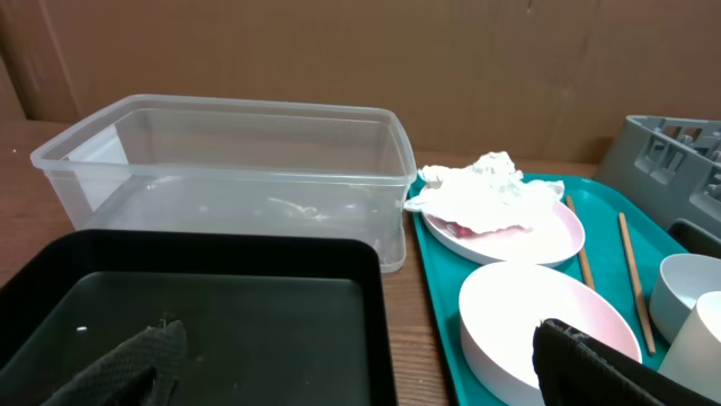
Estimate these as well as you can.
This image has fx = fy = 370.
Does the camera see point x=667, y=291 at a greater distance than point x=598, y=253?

nope

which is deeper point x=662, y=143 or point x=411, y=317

point x=662, y=143

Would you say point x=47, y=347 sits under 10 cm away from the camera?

nope

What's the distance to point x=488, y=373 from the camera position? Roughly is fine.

about 24 cm

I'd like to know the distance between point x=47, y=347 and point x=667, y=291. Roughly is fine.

about 48 cm

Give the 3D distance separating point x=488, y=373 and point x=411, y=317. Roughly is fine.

about 9 cm

